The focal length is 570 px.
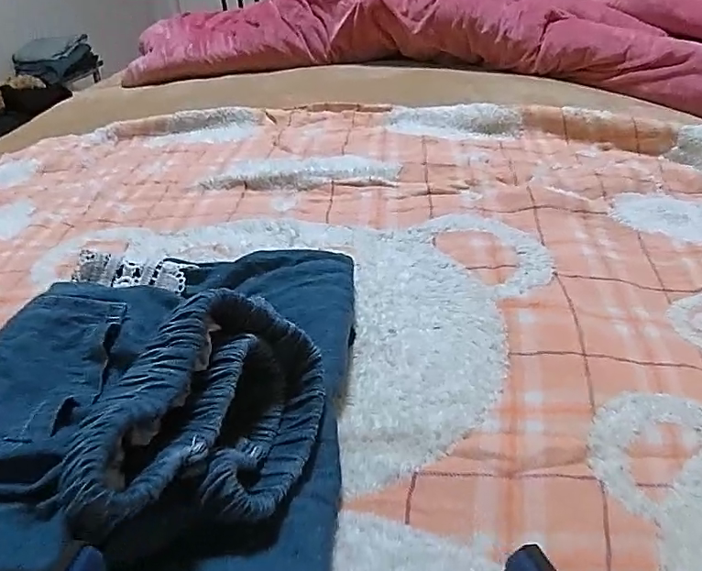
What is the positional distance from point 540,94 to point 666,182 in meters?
0.360

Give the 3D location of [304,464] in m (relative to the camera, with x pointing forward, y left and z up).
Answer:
(0.200, 0.017, -0.066)

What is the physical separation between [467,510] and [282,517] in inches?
2.73

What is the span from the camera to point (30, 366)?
225mm

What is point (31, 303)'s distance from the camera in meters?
0.254

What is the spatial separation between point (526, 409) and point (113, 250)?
1.037 feet

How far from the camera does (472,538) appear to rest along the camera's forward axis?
183mm

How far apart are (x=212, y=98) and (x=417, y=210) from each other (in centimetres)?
56.4

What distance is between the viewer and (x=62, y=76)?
1.992 meters

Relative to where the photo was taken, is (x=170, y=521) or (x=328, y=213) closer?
(x=170, y=521)

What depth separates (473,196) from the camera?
0.419 metres

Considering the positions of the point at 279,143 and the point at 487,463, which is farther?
the point at 279,143

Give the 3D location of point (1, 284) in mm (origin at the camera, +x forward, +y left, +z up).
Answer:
(378, 269, 12)

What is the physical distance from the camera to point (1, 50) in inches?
76.81

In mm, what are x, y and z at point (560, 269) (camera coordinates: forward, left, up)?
(333, -129, 14)

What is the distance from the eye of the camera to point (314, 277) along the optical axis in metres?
0.297

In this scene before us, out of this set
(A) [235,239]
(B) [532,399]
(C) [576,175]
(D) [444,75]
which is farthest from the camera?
(D) [444,75]

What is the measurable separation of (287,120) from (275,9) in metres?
0.532

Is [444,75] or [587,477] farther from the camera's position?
[444,75]

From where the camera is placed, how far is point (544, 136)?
1.771 feet

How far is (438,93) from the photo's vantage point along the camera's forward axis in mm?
751

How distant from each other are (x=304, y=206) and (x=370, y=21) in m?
0.665

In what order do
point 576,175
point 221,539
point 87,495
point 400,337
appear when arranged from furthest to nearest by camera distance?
1. point 576,175
2. point 400,337
3. point 221,539
4. point 87,495
